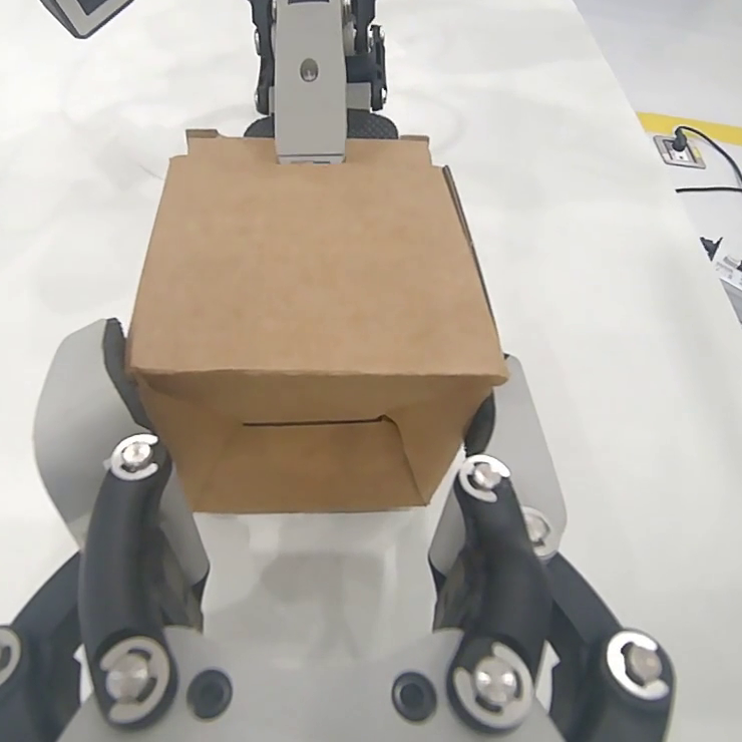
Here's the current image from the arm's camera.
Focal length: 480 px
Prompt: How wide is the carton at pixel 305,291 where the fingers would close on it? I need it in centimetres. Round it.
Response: Roughly 8 centimetres

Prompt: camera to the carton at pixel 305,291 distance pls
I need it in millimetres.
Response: Roughly 115 millimetres

